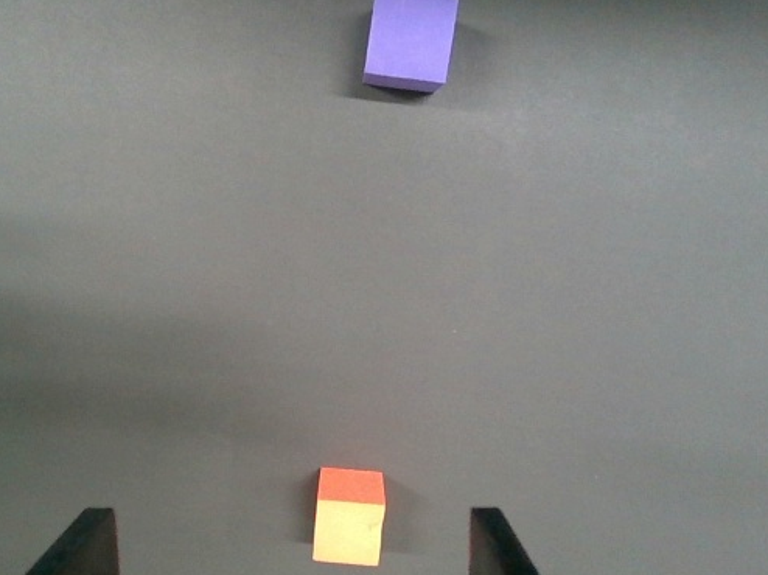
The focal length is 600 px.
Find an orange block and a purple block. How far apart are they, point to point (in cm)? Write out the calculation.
Orange block: at (349, 516), depth ~ 53.2 cm
Purple block: at (411, 36), depth ~ 44.0 cm
Gap across the image ~ 38.5 cm
Depth gap = 53.2 - 44.0 = 9.2 cm
Distance = sqrt(gap across the image**2 + depth gap**2) = sqrt(38.5**2 + 9.2**2) = 39.6 cm
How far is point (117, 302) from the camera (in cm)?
55.9
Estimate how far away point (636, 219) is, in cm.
51.9
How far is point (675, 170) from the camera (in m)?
0.51
